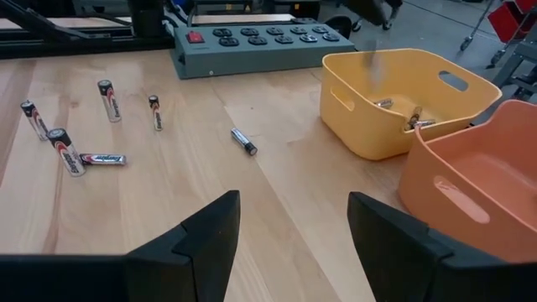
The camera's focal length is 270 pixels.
Dragging the copper-and-black battery located at column 105, row 84 to the right in the image: toward the centre or away from the centre?
toward the centre
From the camera's view, which side of the gripper is the copper-and-black battery located at column 105, row 84 not on, right or left?
right
